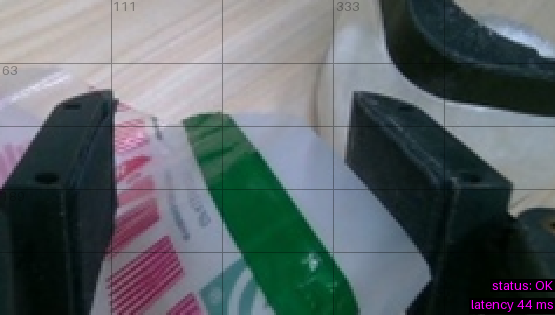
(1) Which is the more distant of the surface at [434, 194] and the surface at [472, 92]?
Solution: surface at [472, 92]
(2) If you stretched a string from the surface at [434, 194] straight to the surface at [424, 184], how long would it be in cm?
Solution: 0.3
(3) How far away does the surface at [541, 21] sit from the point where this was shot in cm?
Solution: 18.0
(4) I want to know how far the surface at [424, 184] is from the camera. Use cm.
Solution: 8.4
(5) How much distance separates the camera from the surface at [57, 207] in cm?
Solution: 7.2
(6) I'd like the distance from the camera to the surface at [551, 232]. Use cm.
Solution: 7.6
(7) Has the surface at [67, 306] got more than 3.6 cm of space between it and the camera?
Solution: Yes.
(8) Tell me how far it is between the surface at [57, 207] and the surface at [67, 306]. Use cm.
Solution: 1.5
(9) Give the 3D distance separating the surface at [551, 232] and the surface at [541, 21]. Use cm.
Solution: 12.4
